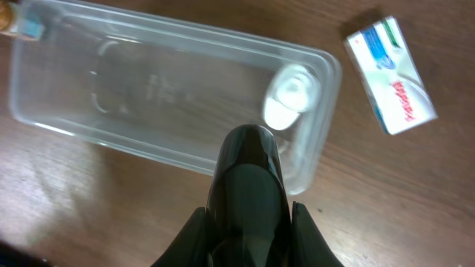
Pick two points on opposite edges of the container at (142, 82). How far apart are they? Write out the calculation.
Real size: about 19.5 cm
Edges: (152, 158), (185, 22)
Size in the image = sqrt((185 - 152)^2 + (158 - 22)^2) = 140 px
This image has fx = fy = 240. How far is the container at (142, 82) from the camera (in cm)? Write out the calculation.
Depth = focal length * real size / size in the image = 240 * 19.5 / 140 = 33.4 cm
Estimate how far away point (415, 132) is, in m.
0.294
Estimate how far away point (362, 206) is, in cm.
31.2
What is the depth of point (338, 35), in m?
0.296
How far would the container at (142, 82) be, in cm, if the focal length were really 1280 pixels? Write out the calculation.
Depth = focal length * real size / size in the image = 1280 * 19.5 / 140 = 178.3 cm
